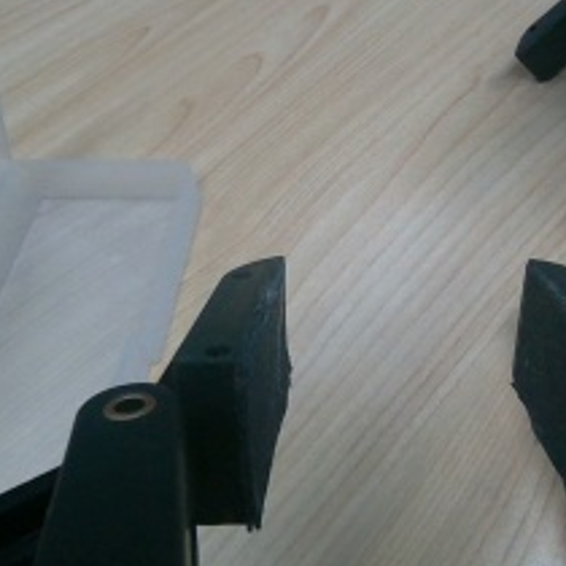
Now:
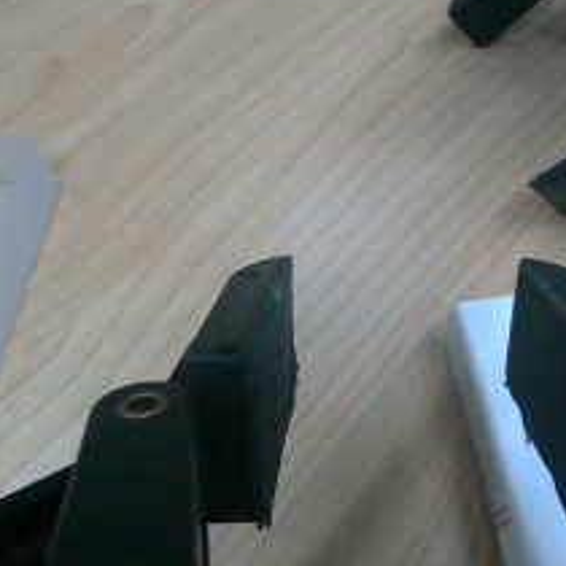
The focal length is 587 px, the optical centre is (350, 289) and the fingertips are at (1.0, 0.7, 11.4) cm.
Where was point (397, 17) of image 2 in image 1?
[469, 58]
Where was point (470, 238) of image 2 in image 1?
[541, 238]
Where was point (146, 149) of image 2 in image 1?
[268, 170]
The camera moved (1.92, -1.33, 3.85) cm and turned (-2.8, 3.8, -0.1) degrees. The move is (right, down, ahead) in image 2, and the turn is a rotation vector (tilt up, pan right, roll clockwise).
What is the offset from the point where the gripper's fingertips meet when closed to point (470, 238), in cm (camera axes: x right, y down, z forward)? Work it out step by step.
Same point in image 1: (541, 238)
Lens distortion: small
Without the rotation = (541, 238) rotated by (2.8, -3.8, 0.1) degrees = (500, 210)
Disparity in x = 500 − 470 = 30 px
Pixels from centre = 500 − 350 = 150 px
Depth = (focal length × move right − pixels from centre × move ahead) / disparity = (587 × 1.92 − 150 × 3.85) / 30 = (1127.04 − 577.5) / 30 = 549.54 / 30 = 18.3 cm
Right of the camera = (x − centre x) × depth / focal length = (470 − 350) × 18.3 / 587 = 3.7 cm
Down from the camera = (y − centre y) × depth / focal length = (238 − 289) × 18.3 / 587 = -1.6 cm
From the fingertips = (right, down, depth) − fingertips = (3.7, -1.6, 18.3) − (1.0, 0.7, 11.4) = (2.7, -2.3, 6.9) cm
If I closed now, would that point be between the fingertips? no
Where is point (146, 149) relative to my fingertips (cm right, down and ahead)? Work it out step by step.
Same point in image 1: (268, 170)
Lens distortion: small
Without the rotation = (268, 170) rotated by (2.8, -3.8, 0.1) degrees = (227, 138)
Disparity in x = 227 − 146 = 81 px
Pixels from centre = 227 − 350 = -123 px
Depth = (focal length × move right − pixels from centre × move ahead) / disparity = (587 × 1.92 − (-123) × 3.85) / 81 = (1127.04 − (-473.55)) / 81 = 1600.59 / 81 = 19.8 cm
Right of the camera = (x − centre x) × depth / focal length = (146 − 350) × 19.8 / 587 = -6.9 cm
Down from the camera = (y − centre y) × depth / focal length = (149 − 289) × 19.8 / 587 = -4.7 cm
From the fingertips = (right, down, depth) − fingertips = (-6.9, -4.7, 19.8) − (1.0, 0.7, 11.4) = (-7.9, -5.4, 8.4) cm
If I closed now, would that point be between the fingertips? no
